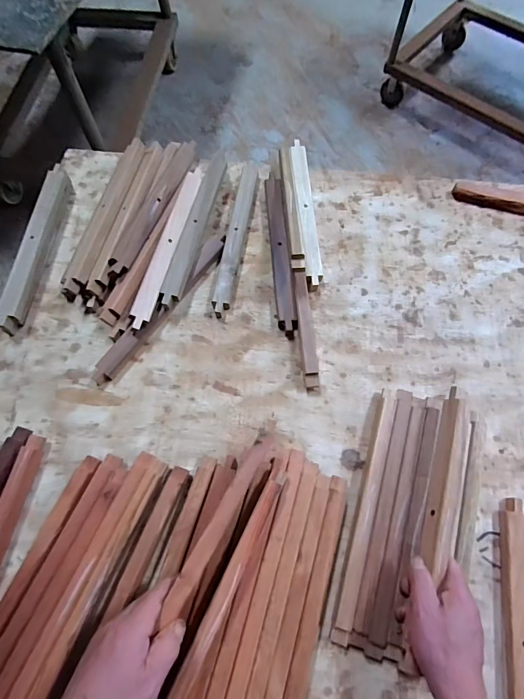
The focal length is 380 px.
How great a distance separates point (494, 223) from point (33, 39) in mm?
1089

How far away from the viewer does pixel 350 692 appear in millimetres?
438

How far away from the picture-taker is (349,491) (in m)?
0.515

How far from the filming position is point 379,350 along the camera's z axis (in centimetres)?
59.1

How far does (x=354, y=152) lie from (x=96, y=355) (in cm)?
160.2

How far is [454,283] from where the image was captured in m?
0.632

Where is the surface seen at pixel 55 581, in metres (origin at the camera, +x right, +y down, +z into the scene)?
(-0.244, 0.273, 0.451)

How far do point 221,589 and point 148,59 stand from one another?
2.229 m

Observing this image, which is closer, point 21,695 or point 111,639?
point 111,639

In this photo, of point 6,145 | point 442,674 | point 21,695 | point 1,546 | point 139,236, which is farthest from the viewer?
point 6,145

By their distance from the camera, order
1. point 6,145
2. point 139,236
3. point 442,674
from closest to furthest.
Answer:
point 442,674
point 139,236
point 6,145

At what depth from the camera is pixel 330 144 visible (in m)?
1.752

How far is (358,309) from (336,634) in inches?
17.22

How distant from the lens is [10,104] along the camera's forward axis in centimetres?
178.7

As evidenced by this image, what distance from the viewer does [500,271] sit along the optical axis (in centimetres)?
64.0

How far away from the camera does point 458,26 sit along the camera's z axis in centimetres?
191.4

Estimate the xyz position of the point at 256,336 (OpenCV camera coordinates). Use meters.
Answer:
(-0.009, -0.021, 0.606)

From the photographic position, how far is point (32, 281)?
63.2 cm

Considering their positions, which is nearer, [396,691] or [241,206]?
[396,691]

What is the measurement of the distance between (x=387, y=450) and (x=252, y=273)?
34.9 centimetres

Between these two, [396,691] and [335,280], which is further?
[335,280]

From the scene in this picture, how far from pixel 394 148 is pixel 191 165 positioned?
1.420 meters

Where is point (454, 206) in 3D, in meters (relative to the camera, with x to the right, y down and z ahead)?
(0.348, -0.258, 0.690)
